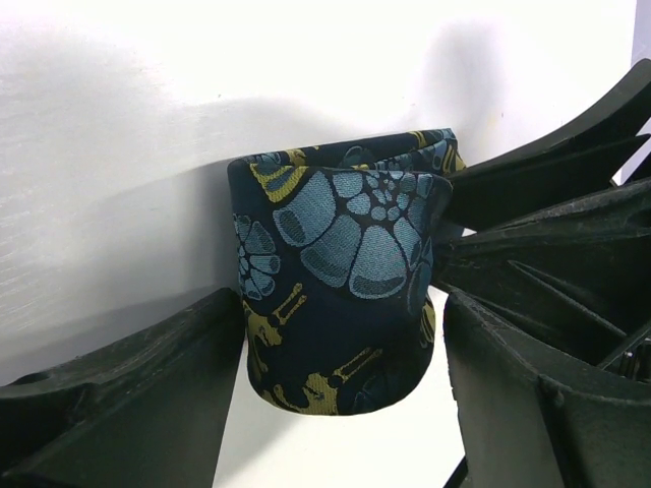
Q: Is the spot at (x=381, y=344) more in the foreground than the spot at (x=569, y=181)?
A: Yes
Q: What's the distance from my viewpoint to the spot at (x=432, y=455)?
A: 292 millimetres
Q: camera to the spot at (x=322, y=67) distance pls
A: 171 millimetres
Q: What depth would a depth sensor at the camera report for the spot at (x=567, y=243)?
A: 148 millimetres
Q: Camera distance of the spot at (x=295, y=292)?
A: 114 millimetres
